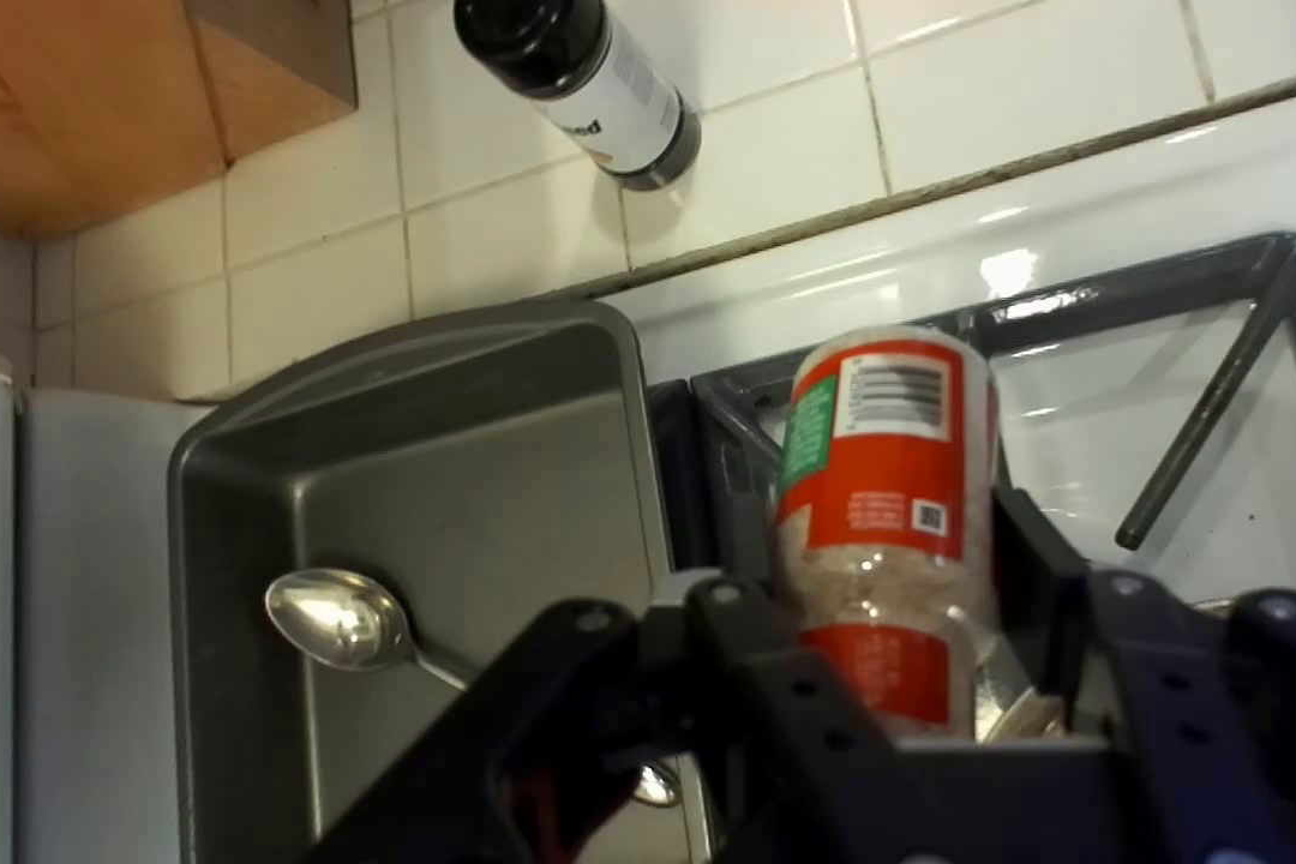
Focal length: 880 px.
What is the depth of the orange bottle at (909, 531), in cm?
15.7
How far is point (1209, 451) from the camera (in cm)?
30.1
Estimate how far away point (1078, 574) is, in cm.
13.2
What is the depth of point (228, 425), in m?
0.35
